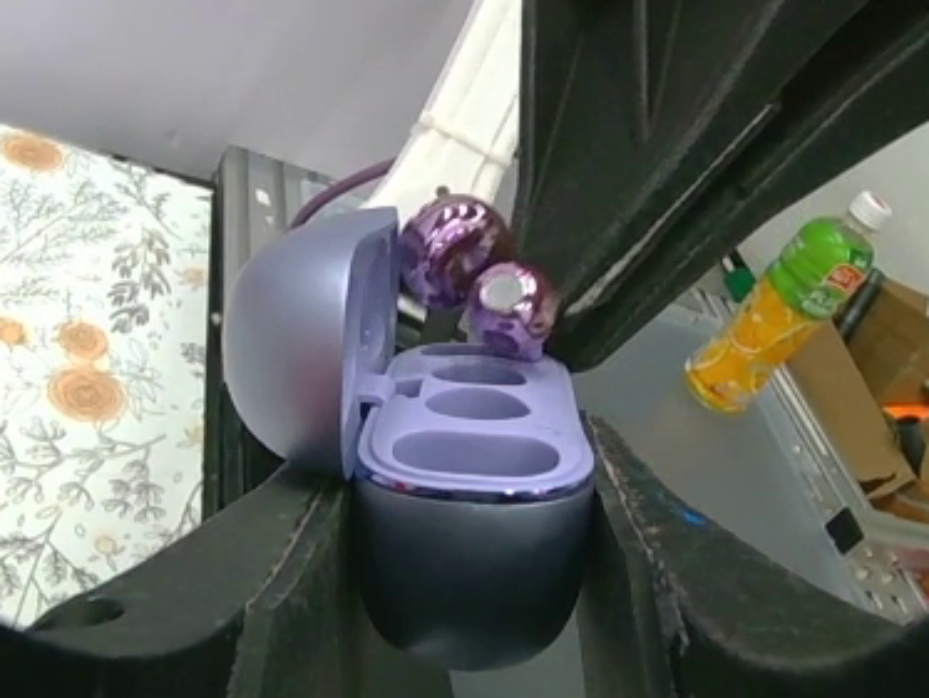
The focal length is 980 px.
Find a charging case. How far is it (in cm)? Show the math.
Pixel: (463, 450)
Edges: (299, 230), (557, 634)
Span in the image = √((557 − 299)² + (634 − 230)²) = 479 px
True span ≈ 5.3 cm
Distance from the camera = focal length × true span ÷ span in the image = 980 × 5.3 ÷ 479 = 10.8 cm
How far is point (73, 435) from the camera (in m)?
0.493
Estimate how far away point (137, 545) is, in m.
0.465
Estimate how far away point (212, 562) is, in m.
0.087
